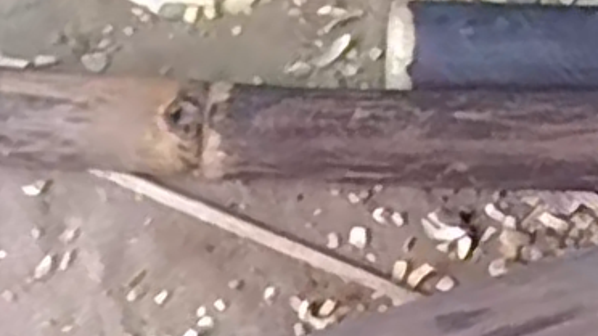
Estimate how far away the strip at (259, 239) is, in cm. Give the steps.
Edge pixels: (108, 171), (413, 300)
Actual size ≈ 19.2 cm
Apparent size = √((413 - 108)² + (300 - 171)²) = 331 px
Focal length ≈ 980 px
Depth = focal length × actual size / apparent size = 980 × 19.2 / 331 = 56.8 cm
